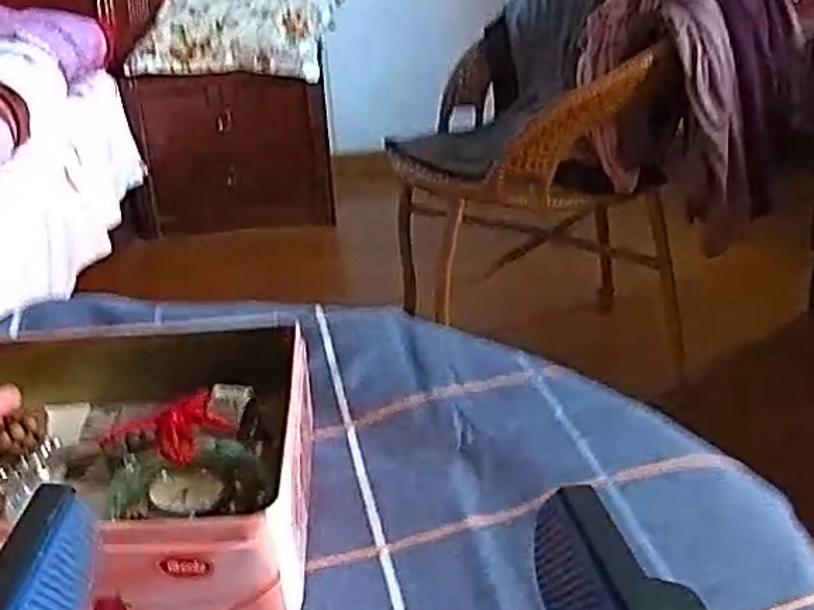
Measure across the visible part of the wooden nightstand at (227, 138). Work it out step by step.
Real size: about 40.1 cm
Opposite edges: (223, 74), (233, 228)
Size in pixels = sqrt((233 - 223)^2 + (228 - 74)^2) = 154 px
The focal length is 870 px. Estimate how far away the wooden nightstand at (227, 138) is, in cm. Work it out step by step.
Depth = focal length * real size / size in pixels = 870 * 40.1 / 154 = 226.5 cm
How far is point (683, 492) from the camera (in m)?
0.299
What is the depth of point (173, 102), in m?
2.124
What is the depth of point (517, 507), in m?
0.311
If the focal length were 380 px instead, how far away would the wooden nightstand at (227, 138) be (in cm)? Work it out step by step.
Depth = focal length * real size / size in pixels = 380 * 40.1 / 154 = 98.9 cm
